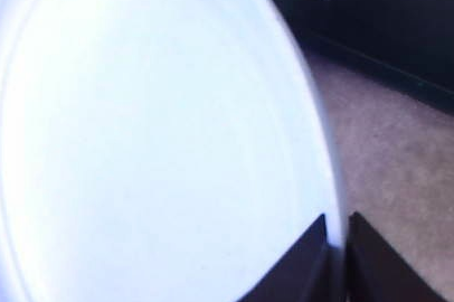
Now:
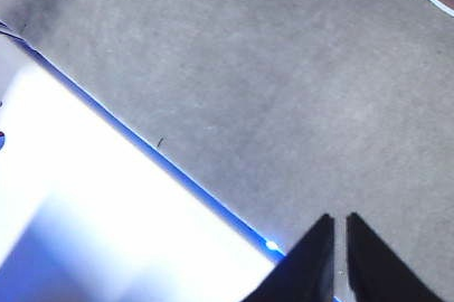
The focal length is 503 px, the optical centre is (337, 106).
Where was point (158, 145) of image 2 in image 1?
hidden
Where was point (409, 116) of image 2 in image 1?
hidden
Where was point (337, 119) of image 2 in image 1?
hidden
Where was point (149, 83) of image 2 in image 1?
hidden
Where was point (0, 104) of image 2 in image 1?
out of view
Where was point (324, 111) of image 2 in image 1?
hidden
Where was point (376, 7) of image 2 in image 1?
hidden
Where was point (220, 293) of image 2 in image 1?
out of view
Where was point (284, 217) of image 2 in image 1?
out of view
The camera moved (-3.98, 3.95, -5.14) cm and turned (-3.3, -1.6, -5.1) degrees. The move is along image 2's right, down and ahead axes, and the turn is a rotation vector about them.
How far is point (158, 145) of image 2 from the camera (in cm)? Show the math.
Same point in image 1: hidden, so can't triangulate
Depth by eye: about 41.7 cm
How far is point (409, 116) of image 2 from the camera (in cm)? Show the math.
Same point in image 1: hidden, so can't triangulate
Depth by eye: about 34.1 cm
